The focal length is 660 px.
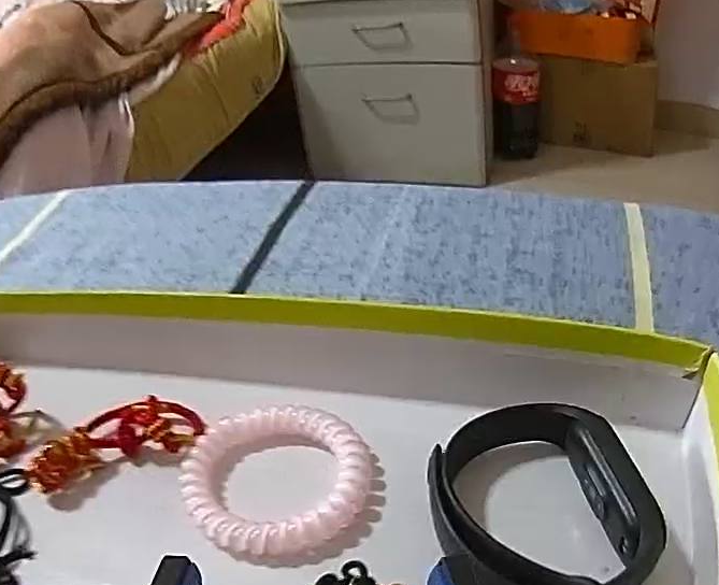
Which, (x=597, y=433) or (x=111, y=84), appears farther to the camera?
(x=111, y=84)

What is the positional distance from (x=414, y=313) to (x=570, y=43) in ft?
4.382

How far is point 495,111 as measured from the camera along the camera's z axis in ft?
4.517

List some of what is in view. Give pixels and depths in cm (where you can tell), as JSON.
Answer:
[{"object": "pink coil tie", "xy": [277, 485]}, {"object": "black wristband", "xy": [546, 517], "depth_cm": 16.3}]

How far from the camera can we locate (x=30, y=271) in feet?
0.991

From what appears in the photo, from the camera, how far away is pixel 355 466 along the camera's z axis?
17.4 cm

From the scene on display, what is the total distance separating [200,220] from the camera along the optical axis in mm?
313

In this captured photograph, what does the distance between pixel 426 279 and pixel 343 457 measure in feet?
0.304

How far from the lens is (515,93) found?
133.9 centimetres

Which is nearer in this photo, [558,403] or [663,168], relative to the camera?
[558,403]

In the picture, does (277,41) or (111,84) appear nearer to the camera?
(111,84)

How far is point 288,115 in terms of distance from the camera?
141.6 centimetres

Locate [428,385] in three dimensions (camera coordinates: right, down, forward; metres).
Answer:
(0.021, 0.028, 0.197)

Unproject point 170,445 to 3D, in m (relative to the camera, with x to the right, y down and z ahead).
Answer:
(-0.055, 0.044, 0.184)

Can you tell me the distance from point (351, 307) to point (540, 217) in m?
0.121

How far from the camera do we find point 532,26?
4.341 feet

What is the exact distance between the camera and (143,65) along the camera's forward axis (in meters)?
0.984

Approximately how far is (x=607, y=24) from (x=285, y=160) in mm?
778
